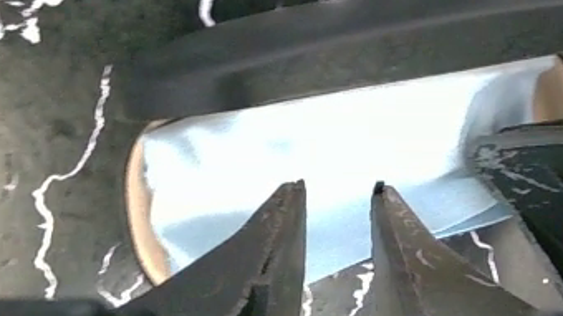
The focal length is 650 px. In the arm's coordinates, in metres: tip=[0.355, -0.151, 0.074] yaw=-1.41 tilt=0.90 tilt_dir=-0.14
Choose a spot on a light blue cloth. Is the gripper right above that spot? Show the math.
Light blue cloth: at (212, 166)
Where the gripper would land: (279, 178)
Gap right in the picture ~ -0.021 m
Gap up in the picture ~ 0.004 m
Picture right, in the arm's axes = (cos(yaw), sin(yaw)) = (cos(-1.41), sin(-1.41)) = (0.160, -0.987)
Picture up, in the arm's axes = (-sin(yaw), cos(yaw)) = (0.987, 0.160)
Move = gap right * picture right + gap up * picture up = -0.021 * (0.160, -0.987) + 0.004 * (0.987, 0.160) = (0.001, 0.021) m
Target = tip + move = (0.355, -0.151) + (0.001, 0.021) = (0.356, -0.130) m
Length of the move = sqrt(0.001**2 + 0.021**2) = 0.021 m
Lined up (within 0.02 m)? 0.021 >= 0.02, so no
